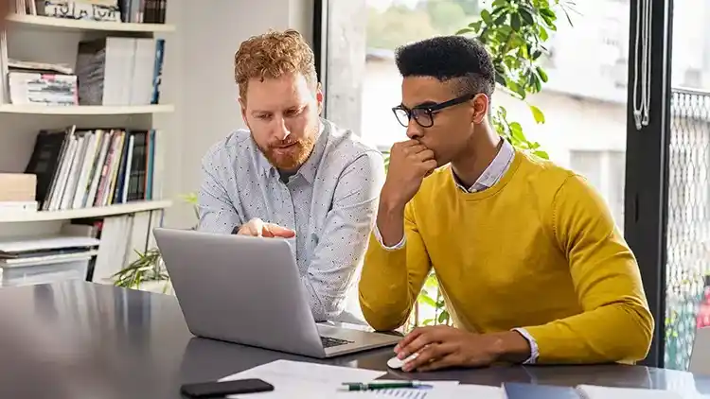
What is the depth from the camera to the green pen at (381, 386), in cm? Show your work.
Edges: (343, 387), (428, 384)
Real size parallel to the image plane ≈ 12.1 cm
Apparent size = √((428 - 343)² + (387 - 384)²) = 85 px
Focal length ≈ 900 px
Distance = focal length × real size / apparent size = 900 × 12.1 / 85 = 128.1 cm
